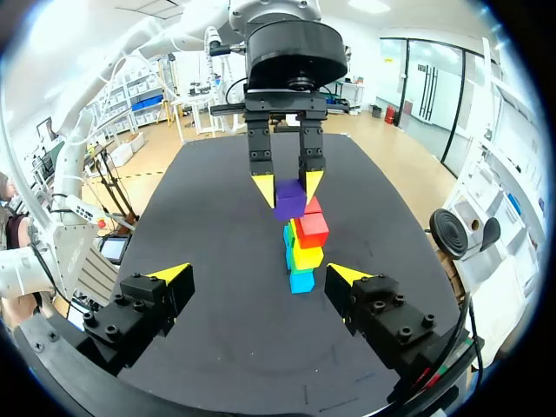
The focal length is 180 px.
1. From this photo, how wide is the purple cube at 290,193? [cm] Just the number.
3.2
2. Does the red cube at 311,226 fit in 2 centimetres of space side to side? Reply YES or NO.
NO
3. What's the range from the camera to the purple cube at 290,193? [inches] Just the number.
7.2
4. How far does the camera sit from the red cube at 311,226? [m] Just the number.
0.203
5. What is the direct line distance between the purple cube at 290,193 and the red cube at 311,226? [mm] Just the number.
50
